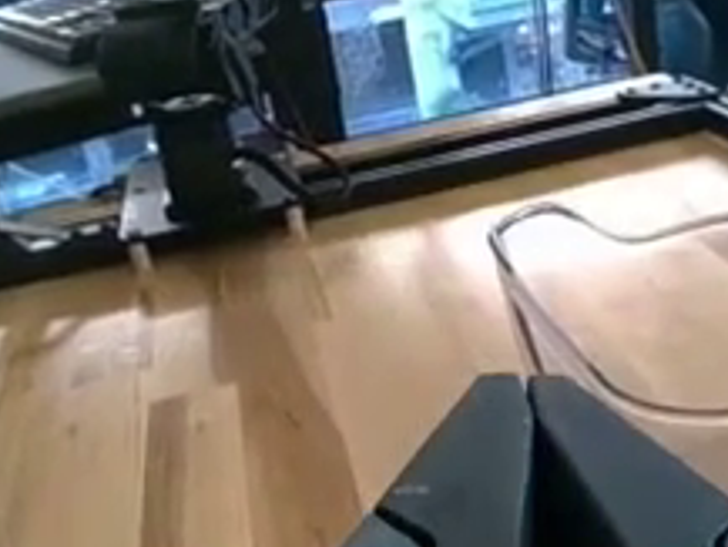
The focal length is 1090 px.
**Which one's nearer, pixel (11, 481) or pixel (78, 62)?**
pixel (11, 481)

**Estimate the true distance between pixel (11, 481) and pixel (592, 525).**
roughly 0.478 metres

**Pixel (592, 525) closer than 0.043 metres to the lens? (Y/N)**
N

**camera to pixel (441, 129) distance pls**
roughly 0.888 metres

